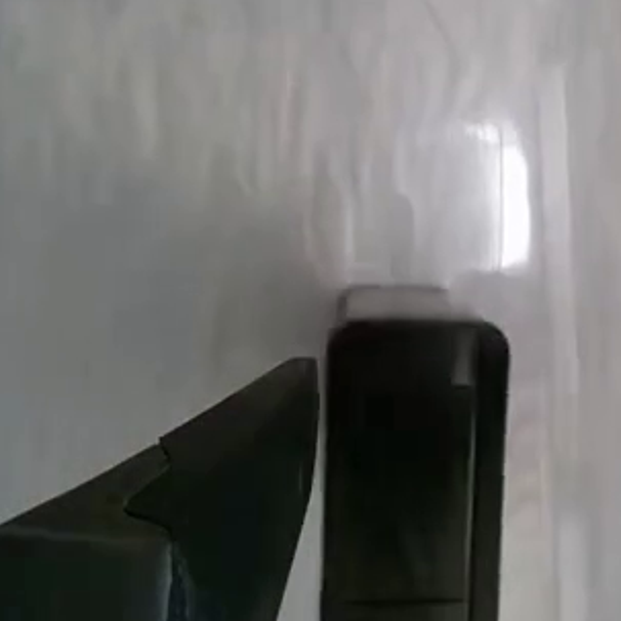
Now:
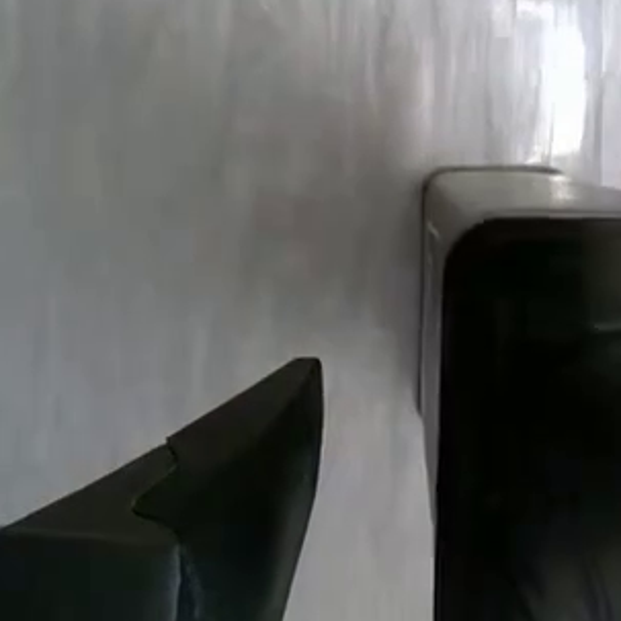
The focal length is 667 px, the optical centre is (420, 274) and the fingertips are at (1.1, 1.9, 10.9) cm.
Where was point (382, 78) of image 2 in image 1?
[316, 219]
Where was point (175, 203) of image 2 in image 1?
[155, 316]
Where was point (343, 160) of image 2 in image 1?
[284, 281]
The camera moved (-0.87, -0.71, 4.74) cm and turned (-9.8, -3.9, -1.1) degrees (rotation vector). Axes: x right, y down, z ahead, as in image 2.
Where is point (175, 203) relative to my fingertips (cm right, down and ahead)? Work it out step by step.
Match in image 1: (155, 316)
Lens distortion: small
With the camera's turn undone = (155, 316) rotated by (9.8, 3.9, 1.1) degrees = (206, 197)
Shift in x = 206 − 175 = 31 px
Pixels from centre = 206 − 420 = -214 px
Depth = (focal length × move right − pixels from centre × move ahead) / shift = (667 × (-0.87) − (-214) × 4.74) / 31 = (-580.29 − (-1014.36)) / 31 = 434.07 / 31 = 14.0 cm
Right of the camera = (x − centre x) × depth / focal length = (175 − 420) × 14.0 / 667 = -5.1 cm
Down from the camera = (y − centre y) × depth / focal length = (203 − 274) × 14.0 / 667 = -1.5 cm
From the fingertips = (right, down, depth) − fingertips = (-5.1, -1.5, 14.0) − (1.1, 1.9, 10.9) = (-6.2, -3.4, 3.1) cm
Between the fingers? no
